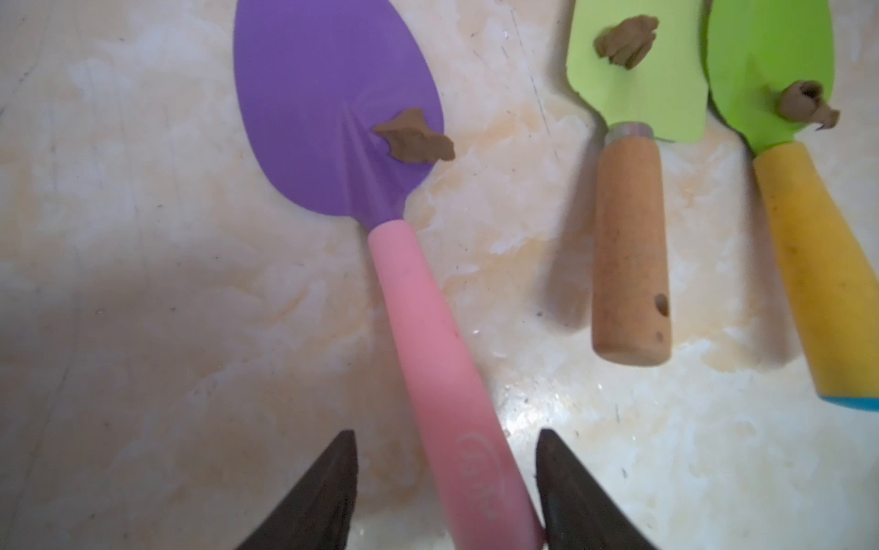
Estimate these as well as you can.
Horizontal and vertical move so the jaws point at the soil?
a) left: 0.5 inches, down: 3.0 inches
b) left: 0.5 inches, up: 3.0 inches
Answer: b
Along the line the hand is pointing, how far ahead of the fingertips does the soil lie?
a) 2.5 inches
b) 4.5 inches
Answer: a
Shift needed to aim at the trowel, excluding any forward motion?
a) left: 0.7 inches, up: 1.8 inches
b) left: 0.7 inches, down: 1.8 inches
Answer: a
